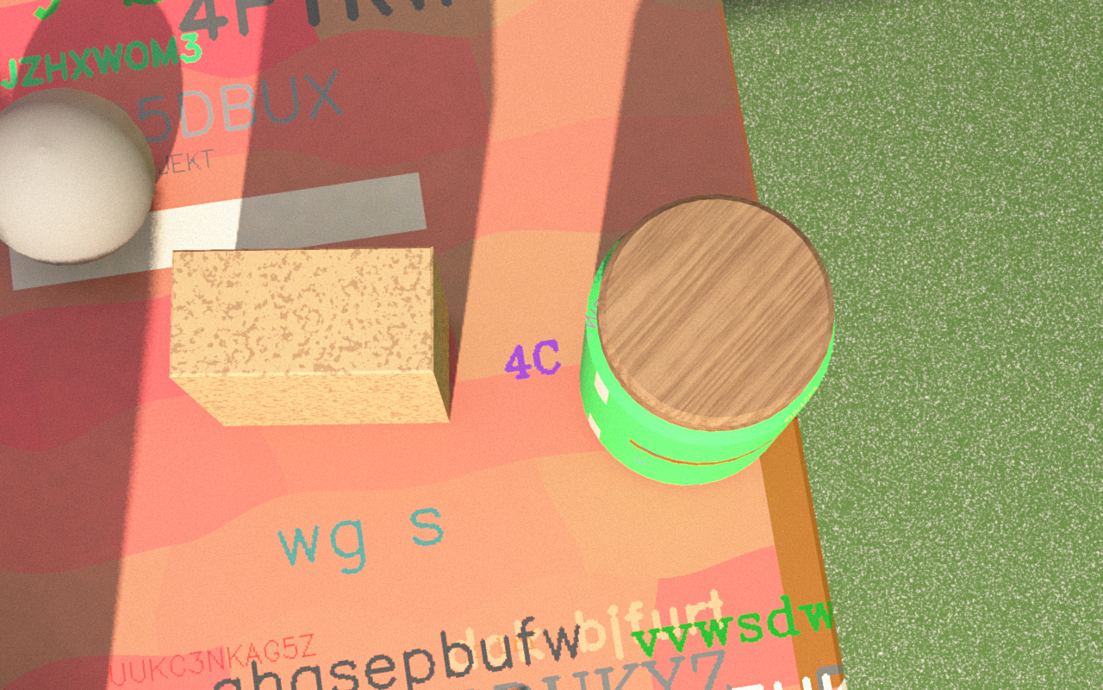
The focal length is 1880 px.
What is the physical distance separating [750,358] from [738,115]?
6.27 inches

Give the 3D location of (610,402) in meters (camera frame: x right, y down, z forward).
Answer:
(0.017, 0.016, 0.530)

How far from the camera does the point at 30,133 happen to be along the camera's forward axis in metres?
0.58

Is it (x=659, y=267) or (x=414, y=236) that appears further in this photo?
(x=414, y=236)

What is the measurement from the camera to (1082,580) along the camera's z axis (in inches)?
53.97

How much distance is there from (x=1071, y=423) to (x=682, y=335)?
958 mm

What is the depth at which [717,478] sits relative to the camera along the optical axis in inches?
23.65

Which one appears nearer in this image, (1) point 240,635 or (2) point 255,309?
(2) point 255,309

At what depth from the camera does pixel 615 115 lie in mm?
638

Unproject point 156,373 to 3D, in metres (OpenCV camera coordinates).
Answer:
(-0.130, 0.010, 0.620)

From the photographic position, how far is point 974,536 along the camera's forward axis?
1377 millimetres

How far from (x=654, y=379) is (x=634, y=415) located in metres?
0.02

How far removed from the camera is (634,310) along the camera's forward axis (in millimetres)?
504

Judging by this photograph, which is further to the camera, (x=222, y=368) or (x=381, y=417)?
(x=381, y=417)

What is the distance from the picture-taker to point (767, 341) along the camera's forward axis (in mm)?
503

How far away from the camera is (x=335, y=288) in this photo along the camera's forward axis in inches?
20.86

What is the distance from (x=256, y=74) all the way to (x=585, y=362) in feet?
0.56
